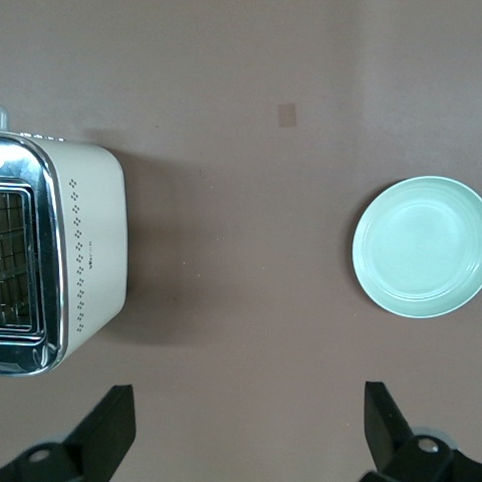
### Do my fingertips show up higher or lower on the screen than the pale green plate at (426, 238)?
lower

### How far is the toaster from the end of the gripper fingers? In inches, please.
12.2 inches

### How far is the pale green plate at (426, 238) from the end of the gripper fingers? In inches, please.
17.5 inches

